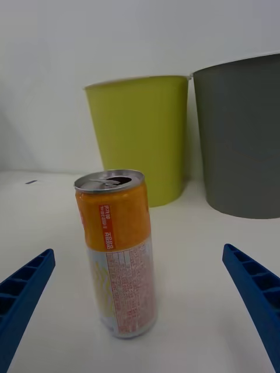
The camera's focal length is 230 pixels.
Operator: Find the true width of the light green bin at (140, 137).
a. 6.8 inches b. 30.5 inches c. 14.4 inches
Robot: a
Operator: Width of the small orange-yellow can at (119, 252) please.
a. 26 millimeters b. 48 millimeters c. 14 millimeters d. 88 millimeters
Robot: b
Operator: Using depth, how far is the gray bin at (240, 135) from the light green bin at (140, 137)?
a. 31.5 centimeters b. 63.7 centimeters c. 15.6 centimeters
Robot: c
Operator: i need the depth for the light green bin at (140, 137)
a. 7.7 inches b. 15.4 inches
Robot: b
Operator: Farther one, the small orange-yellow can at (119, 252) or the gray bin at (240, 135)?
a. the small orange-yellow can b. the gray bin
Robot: b
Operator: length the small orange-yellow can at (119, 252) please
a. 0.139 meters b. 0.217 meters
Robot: a
